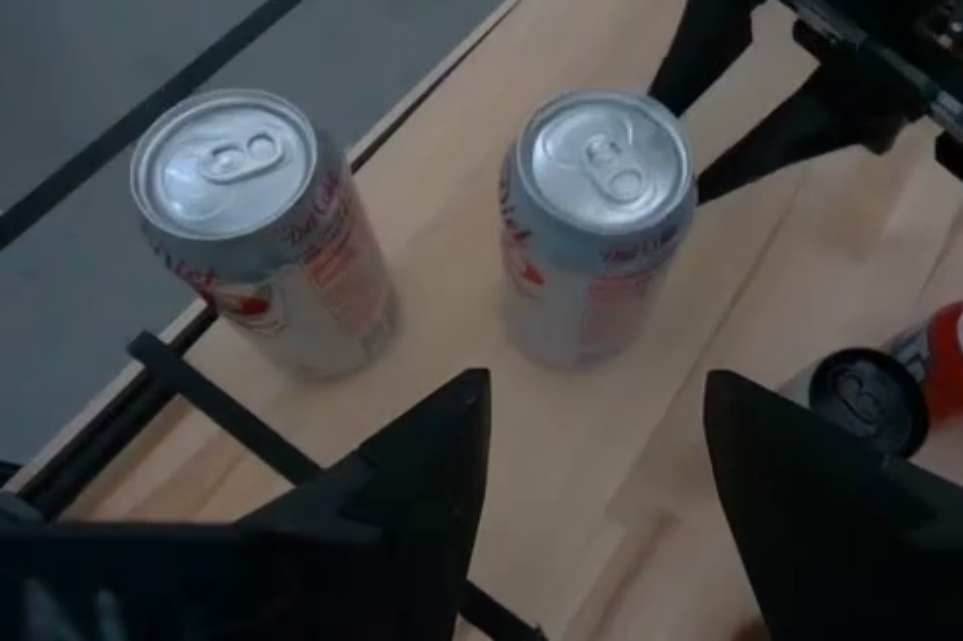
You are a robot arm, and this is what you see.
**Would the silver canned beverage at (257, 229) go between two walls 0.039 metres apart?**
no

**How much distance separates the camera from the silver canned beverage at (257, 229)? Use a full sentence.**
The camera sees the silver canned beverage at (257, 229) at a depth of 0.182 metres.

